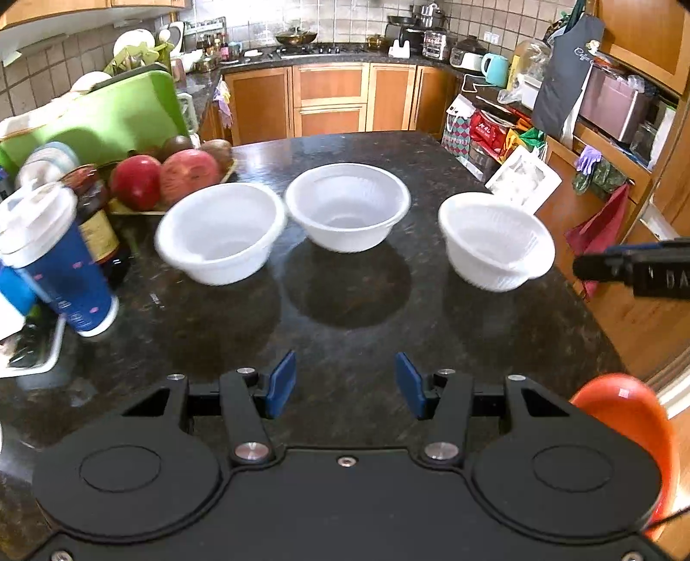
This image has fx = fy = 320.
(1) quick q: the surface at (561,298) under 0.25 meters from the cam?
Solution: no
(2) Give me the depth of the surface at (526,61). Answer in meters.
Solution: 1.33
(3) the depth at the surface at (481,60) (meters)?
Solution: 1.69
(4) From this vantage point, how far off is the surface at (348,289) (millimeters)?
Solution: 318
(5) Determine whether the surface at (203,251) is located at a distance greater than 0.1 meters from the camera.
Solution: yes
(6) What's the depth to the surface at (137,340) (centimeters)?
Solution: 26
